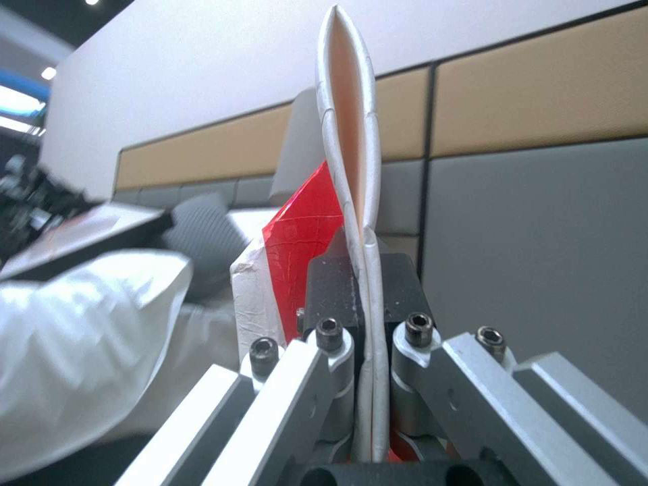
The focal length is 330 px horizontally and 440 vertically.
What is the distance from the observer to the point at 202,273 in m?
0.758

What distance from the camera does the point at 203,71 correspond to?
174.4cm

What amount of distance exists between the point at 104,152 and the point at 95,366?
241.0cm

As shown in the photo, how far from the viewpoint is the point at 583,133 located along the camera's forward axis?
0.688 m

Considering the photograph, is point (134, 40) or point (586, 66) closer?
point (586, 66)

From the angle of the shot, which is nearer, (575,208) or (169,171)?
(575,208)

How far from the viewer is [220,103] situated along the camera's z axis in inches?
63.53

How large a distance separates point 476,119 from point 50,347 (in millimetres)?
926

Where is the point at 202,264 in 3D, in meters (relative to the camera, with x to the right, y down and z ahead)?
(-0.276, 0.033, 0.748)

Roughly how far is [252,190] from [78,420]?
966 mm

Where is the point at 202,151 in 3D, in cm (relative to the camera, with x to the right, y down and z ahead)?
(-60.3, -34.8, 163.1)

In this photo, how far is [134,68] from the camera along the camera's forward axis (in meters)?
2.270

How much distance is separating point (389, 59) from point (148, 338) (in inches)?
34.38

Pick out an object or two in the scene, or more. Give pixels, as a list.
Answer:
- cup [351,175]

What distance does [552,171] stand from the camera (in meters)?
0.712

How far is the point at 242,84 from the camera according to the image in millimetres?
1522

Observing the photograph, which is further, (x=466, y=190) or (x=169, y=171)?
(x=169, y=171)

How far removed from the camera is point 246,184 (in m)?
1.403
